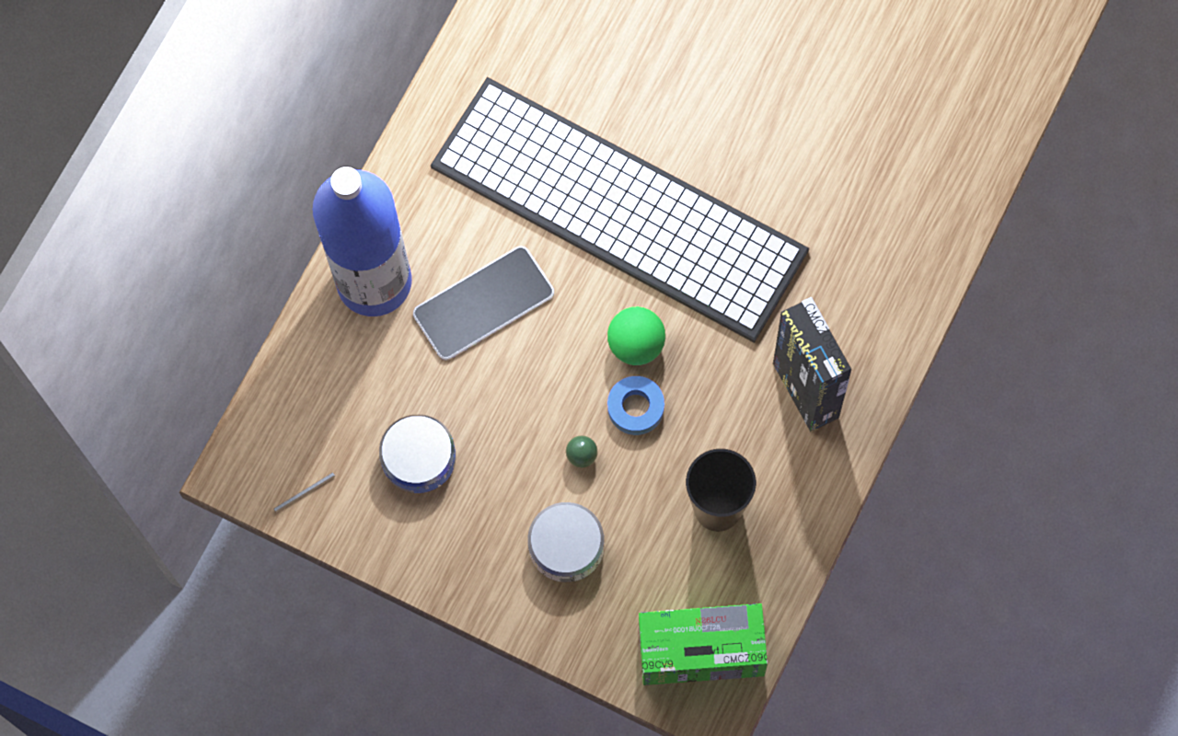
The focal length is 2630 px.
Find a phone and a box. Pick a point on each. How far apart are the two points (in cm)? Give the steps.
Phone: pixel (483, 303), depth ≈ 302.2 cm
Box: pixel (702, 644), depth ≈ 283.3 cm
Offset in the image plane ≈ 44.6 cm
Depth offset = 302.2 − 283.3 = 18.9 cm
Straight-line distance = √(offset in the image plane² + depth offset²) = √(44.6² + 18.9²) = 48.4 cm
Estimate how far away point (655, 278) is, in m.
3.021
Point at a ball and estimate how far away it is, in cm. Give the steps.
Position in the image: (636, 336)
Edge pixels: (636, 306), (636, 364)
Size in the image = 364 − 306 = 58 px
True size ≈ 6.5 cm
Depth = focal length × true size ÷ size in the image = 2630 × 6.5 ÷ 58 = 294.7 cm
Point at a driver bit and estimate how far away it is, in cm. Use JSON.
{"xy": [304, 492], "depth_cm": 296.0}
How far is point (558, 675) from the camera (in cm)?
289.7
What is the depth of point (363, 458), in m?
2.976
